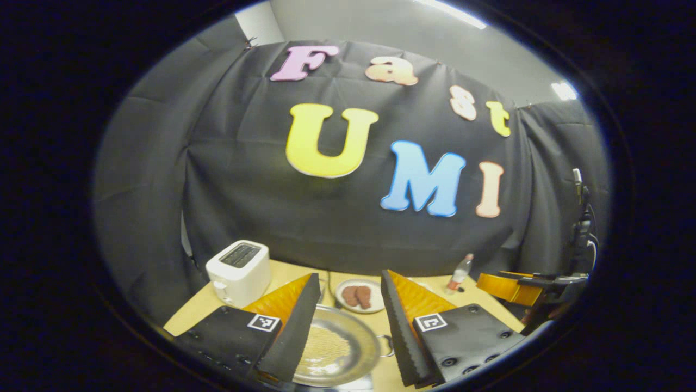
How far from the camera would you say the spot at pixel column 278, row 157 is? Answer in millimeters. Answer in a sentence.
The camera sees the spot at pixel column 278, row 157 at a depth of 599 millimeters.

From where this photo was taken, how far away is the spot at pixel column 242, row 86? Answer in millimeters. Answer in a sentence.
The spot at pixel column 242, row 86 appears at a camera distance of 533 millimeters.

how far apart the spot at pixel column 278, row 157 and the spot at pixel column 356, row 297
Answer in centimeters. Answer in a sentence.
The spot at pixel column 356, row 297 lies at a distance from the spot at pixel column 278, row 157 of about 65.0 centimeters.

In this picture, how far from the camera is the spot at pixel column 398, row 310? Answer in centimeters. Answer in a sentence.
The spot at pixel column 398, row 310 is at a depth of 7.3 centimeters.

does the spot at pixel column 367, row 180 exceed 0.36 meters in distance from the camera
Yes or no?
Yes

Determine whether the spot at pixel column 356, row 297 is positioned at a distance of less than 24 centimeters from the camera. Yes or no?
No

